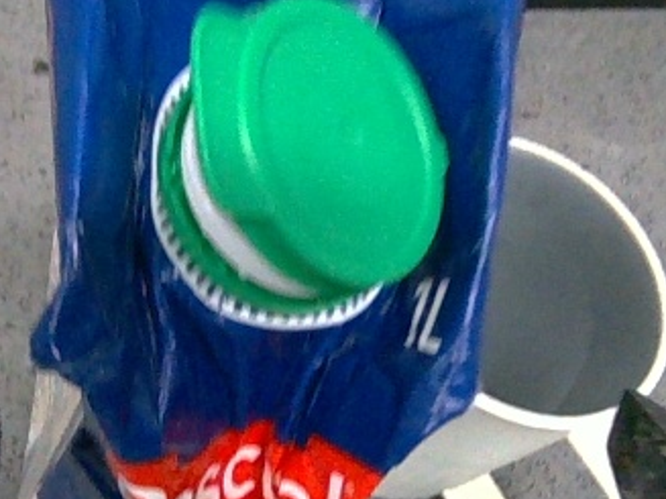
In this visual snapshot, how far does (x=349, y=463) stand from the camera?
94 mm

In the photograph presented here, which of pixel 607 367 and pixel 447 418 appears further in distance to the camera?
pixel 607 367

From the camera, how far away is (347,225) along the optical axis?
0.257ft

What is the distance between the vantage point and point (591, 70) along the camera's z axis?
0.42m

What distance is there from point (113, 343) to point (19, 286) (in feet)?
0.69

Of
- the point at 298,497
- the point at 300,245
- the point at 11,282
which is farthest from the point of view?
the point at 11,282

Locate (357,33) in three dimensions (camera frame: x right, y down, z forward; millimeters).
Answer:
(2, -22, 85)

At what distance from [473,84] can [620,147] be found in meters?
0.33

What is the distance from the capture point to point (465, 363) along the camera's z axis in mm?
90

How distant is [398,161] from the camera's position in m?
0.08

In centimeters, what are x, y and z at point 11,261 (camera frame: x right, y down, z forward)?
(-11.2, 0.4, 27.2)

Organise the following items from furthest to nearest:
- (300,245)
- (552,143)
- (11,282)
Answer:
(552,143), (11,282), (300,245)

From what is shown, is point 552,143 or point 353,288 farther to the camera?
point 552,143

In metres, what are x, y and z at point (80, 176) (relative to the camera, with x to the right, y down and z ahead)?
(-0.024, -0.007, 0.074)

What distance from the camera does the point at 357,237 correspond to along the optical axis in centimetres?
7.9

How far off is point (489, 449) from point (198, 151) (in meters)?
0.16

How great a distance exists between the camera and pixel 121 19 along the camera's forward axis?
79 mm

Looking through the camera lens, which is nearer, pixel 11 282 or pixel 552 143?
pixel 11 282

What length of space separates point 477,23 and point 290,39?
0.02 meters

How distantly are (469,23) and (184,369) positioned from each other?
4.9 cm

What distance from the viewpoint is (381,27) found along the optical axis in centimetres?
9.3

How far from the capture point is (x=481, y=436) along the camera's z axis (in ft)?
0.66

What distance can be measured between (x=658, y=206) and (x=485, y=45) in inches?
12.63
